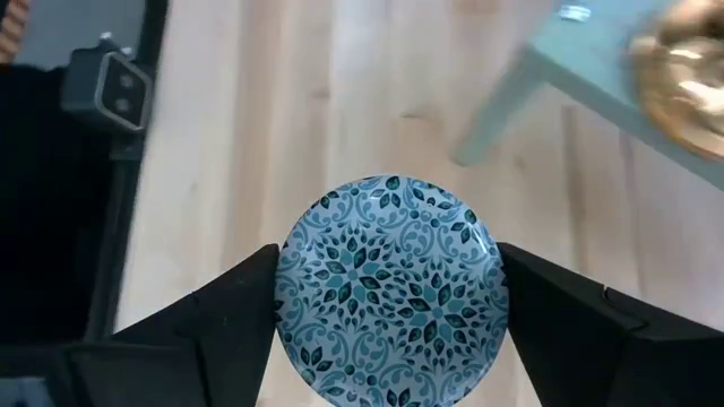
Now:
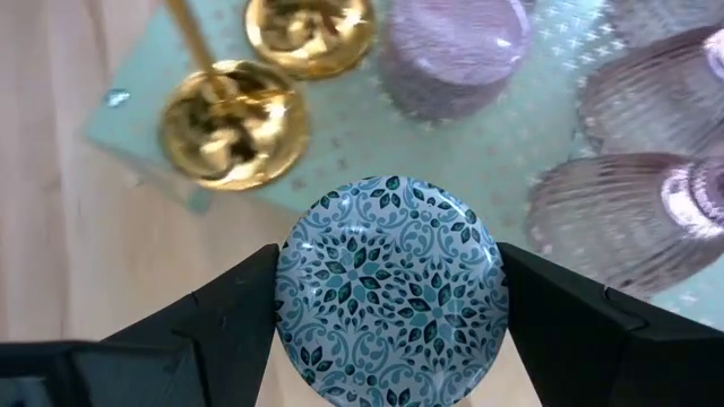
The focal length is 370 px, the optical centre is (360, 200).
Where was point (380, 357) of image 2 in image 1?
moved
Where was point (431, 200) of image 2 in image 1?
moved
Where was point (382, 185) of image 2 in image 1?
moved
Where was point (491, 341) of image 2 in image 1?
on the gripper
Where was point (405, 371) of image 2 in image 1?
moved
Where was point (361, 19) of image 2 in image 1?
out of view
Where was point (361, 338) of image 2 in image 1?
moved
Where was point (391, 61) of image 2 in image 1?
out of view
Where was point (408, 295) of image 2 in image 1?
moved
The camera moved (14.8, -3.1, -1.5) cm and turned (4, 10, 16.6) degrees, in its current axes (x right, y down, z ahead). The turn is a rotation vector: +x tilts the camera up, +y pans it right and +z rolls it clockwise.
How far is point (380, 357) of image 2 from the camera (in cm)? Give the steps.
In image 1: it moved, so can't triangulate
Estimated depth ≈ 8.7 cm
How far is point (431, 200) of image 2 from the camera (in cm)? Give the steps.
In image 1: it moved, so can't triangulate
Estimated depth ≈ 9.7 cm
